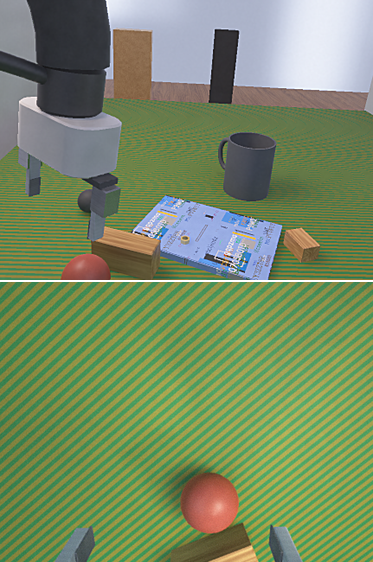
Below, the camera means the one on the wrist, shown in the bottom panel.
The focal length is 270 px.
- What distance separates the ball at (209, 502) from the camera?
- The depth is 242 millimetres.
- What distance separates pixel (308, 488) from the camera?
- The depth is 300 millimetres.
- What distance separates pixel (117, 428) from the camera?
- The depth is 287 millimetres.
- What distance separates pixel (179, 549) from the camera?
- The depth is 305 millimetres.
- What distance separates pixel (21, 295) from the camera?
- The depth is 265 millimetres.
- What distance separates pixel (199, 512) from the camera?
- The depth is 243 millimetres.
